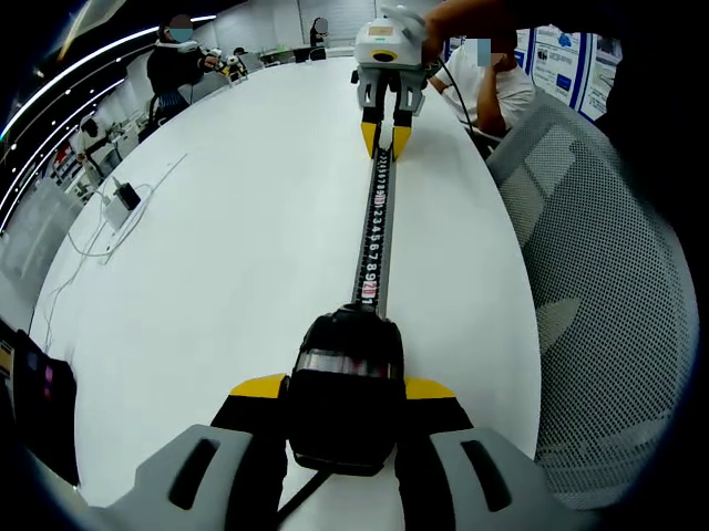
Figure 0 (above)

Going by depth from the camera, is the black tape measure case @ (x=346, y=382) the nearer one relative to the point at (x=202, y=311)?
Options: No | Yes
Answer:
Yes
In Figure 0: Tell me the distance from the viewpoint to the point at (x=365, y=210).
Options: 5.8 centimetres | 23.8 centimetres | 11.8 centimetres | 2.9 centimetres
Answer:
23.8 centimetres
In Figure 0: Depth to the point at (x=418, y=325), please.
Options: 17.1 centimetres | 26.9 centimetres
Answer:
17.1 centimetres
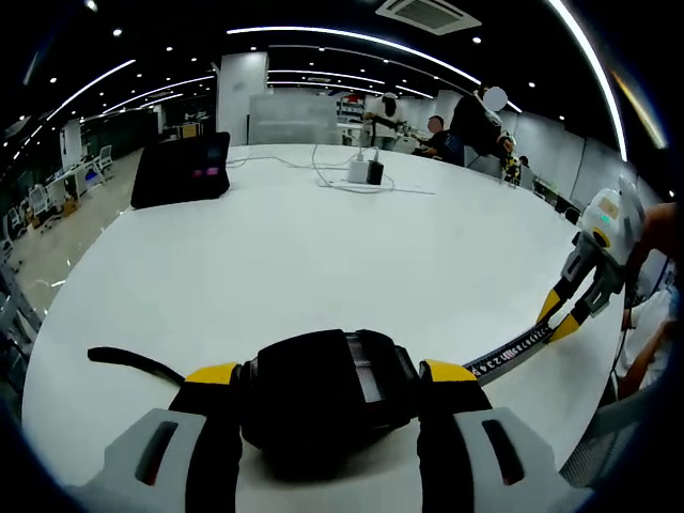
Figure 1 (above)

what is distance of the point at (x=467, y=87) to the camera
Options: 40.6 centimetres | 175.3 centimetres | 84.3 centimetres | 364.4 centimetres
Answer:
364.4 centimetres
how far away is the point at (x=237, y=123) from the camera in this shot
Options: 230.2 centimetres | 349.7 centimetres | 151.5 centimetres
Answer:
349.7 centimetres
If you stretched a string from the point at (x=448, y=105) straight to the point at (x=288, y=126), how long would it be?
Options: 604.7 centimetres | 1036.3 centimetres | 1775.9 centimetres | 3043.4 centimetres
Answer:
604.7 centimetres
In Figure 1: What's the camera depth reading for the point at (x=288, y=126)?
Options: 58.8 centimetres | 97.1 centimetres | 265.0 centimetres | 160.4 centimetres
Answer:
97.1 centimetres
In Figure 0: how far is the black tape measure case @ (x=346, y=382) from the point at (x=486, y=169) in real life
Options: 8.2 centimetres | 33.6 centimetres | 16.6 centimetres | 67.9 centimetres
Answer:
33.6 centimetres
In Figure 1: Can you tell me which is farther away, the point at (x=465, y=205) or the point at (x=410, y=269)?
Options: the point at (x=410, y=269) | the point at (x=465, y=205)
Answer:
the point at (x=465, y=205)
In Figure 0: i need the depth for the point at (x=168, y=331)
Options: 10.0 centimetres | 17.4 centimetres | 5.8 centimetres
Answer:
17.4 centimetres
